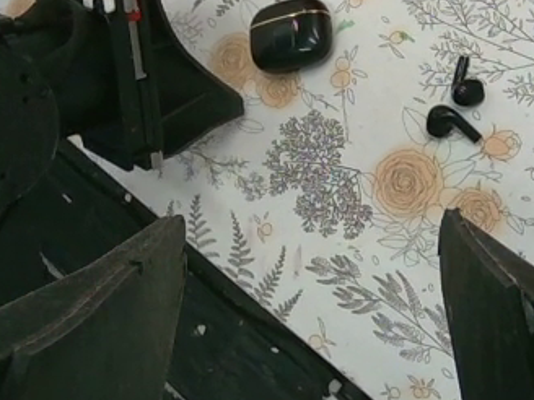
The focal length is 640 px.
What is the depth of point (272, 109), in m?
0.407
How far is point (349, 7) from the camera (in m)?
0.401
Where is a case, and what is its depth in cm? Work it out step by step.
Location: (292, 33)
Endpoints: (250, 46), (332, 25)
Span in pixels = √((332 − 250)² + (46 − 25)²) = 85 px
Physical span ≈ 5.3 cm
Distance from the camera = focal length × physical span / span in pixels = 640 × 5.3 / 85 = 39.9 cm
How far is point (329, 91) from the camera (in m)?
0.394
